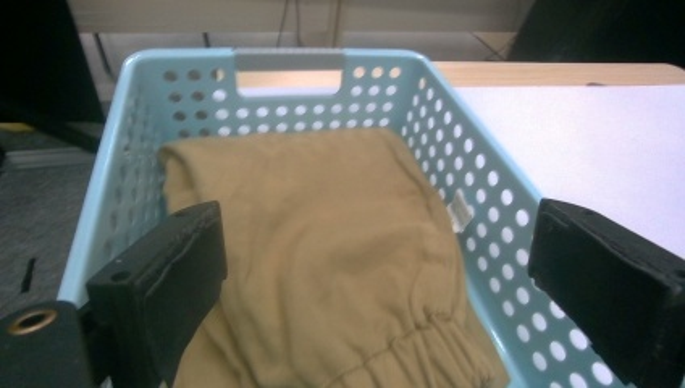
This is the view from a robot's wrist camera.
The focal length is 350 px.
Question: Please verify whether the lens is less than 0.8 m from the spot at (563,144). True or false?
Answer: True.

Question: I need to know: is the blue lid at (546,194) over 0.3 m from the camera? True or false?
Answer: I can't spot any blue lid.

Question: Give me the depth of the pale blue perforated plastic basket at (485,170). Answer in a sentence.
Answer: The pale blue perforated plastic basket at (485,170) sits 0.212 m from the camera.

